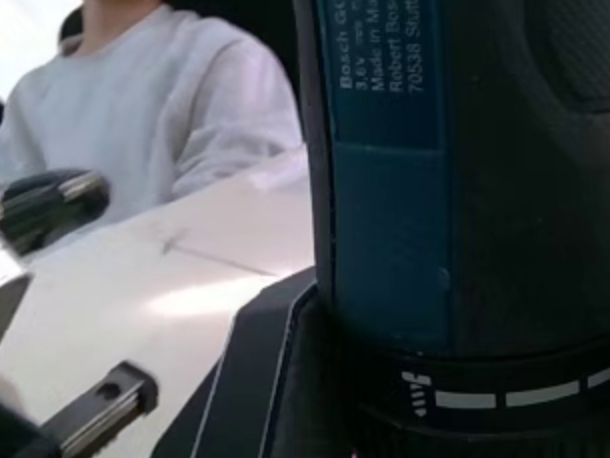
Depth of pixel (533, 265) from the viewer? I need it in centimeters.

7.1

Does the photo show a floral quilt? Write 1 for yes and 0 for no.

0

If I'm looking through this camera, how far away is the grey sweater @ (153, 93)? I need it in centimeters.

99.1

